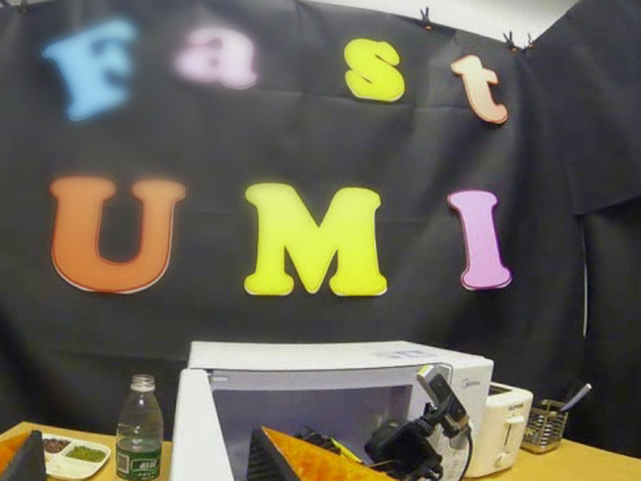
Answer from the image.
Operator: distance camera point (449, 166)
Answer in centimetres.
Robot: 109.5 cm
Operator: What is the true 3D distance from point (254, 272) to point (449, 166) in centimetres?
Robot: 62.1 cm
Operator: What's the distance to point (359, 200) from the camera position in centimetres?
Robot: 101.2 cm
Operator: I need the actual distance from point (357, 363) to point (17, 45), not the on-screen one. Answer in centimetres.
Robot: 117.0 cm
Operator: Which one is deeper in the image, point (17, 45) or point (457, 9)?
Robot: point (457, 9)
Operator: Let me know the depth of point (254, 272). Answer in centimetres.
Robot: 89.2 cm
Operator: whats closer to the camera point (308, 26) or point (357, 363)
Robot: point (357, 363)
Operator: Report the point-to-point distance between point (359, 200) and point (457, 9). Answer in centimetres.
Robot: 111.8 cm
